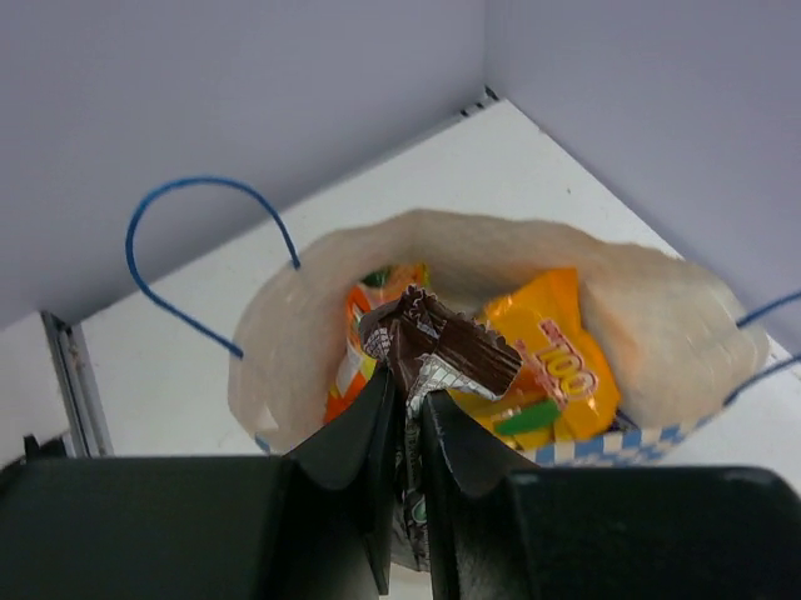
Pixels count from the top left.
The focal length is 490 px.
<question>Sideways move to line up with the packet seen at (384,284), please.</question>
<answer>left by 2.0cm</answer>
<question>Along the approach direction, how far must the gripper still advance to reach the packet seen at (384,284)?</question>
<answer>19.5cm</answer>
